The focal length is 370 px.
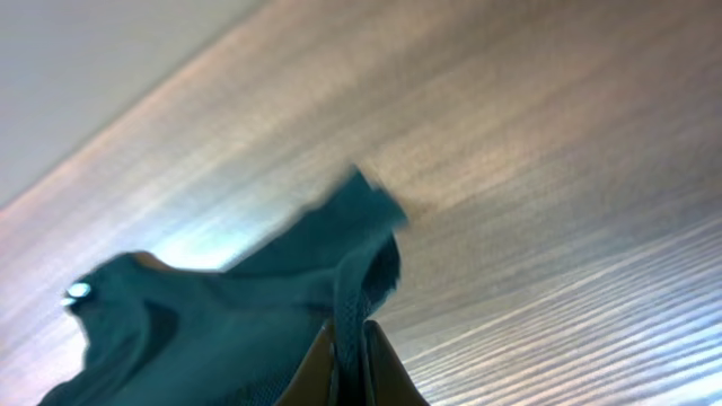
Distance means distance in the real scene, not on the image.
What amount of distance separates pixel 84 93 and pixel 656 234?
0.704 meters

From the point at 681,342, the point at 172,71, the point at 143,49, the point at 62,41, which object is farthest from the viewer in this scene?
the point at 172,71

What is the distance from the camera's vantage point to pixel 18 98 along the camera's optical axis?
0.473 meters

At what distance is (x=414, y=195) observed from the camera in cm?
40.4

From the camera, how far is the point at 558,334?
33.9cm

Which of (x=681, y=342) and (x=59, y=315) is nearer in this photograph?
(x=681, y=342)

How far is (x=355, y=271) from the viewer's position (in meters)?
0.415

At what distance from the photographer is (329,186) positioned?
0.439 metres

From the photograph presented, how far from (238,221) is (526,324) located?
1.152ft

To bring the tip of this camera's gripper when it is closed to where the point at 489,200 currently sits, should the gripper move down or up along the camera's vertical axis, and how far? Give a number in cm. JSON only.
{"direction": "up", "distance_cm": 3.6}

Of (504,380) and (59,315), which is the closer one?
(504,380)

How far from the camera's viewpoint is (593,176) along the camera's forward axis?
0.350 m

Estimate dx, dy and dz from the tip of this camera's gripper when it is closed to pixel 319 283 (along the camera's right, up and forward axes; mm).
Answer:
(-44, -61, 334)

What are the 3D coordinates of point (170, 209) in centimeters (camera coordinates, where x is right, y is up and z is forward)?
(-26.3, -1.1, 51.3)

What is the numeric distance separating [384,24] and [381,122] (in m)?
0.127

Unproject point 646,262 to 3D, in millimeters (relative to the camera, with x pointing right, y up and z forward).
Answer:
(260, -54, 326)

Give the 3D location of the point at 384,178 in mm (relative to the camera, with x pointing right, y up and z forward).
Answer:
(30, 26, 418)

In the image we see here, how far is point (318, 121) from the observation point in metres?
0.458

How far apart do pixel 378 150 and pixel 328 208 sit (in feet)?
0.293

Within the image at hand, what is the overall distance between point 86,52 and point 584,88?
58.5cm

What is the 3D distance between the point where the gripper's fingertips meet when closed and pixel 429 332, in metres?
0.308

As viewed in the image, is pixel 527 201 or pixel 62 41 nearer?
pixel 527 201

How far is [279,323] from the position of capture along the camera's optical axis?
440 mm

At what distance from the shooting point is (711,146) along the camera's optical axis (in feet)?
1.063

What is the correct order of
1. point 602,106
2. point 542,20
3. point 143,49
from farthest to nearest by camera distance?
point 143,49
point 542,20
point 602,106

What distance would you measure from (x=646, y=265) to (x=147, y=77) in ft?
2.148

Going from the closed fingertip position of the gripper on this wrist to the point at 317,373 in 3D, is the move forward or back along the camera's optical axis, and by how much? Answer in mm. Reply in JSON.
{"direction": "back", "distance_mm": 31}
